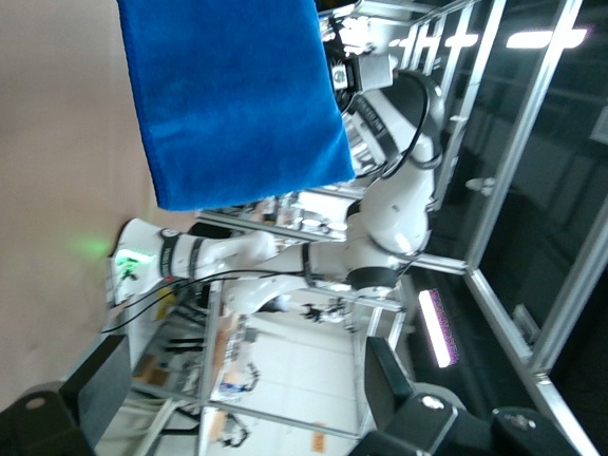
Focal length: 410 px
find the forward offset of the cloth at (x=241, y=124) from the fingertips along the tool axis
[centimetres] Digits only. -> 2.2
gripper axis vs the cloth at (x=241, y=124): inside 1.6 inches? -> No
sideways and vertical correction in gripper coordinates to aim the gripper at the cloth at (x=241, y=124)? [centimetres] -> left by 0.4 / up by 9.7
